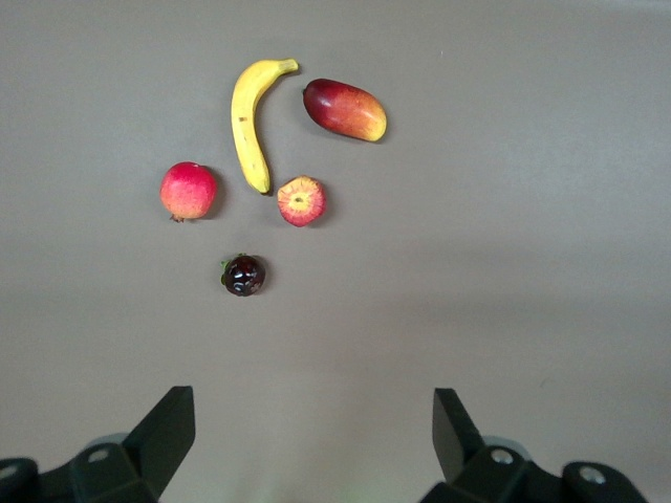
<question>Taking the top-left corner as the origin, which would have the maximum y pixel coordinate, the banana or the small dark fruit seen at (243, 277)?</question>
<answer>The small dark fruit.</answer>
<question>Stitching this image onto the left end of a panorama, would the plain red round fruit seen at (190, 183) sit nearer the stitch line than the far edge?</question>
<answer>No.</answer>
